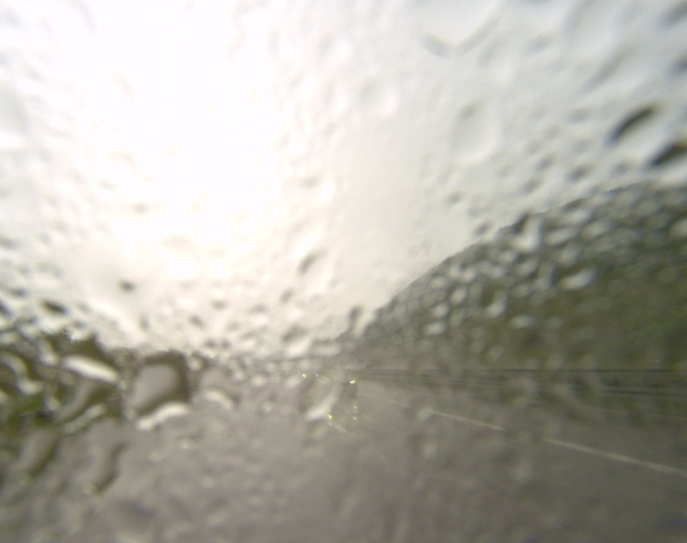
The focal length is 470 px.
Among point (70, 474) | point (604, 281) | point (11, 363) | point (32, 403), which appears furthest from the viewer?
point (604, 281)

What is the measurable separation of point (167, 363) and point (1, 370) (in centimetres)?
3566

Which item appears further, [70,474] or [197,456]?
[197,456]

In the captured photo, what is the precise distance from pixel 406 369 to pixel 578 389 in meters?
27.8

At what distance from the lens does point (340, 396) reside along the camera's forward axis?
86.4 ft

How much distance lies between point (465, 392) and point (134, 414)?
672 inches

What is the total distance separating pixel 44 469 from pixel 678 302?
64.6 meters

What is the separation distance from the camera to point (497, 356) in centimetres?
7854

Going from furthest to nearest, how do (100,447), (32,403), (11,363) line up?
(11,363) > (32,403) > (100,447)

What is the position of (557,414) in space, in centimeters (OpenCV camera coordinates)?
(753, 532, 1785)

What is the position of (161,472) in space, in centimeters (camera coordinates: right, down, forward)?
(-305, 330, 692)

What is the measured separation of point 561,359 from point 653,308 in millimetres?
11620

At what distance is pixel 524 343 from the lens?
77104 millimetres

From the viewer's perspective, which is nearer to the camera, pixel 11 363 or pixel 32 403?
pixel 32 403

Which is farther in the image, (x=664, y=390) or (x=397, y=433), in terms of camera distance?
(x=664, y=390)

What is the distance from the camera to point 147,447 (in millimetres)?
9278

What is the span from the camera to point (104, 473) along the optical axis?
6.80 m

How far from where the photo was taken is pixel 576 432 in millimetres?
11680

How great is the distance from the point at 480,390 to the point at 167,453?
18771 millimetres

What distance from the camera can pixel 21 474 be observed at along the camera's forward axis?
6.64 meters

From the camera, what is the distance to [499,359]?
247 feet

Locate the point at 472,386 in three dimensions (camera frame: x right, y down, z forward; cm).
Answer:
(637, 608, 2492)

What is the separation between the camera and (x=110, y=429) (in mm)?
12714
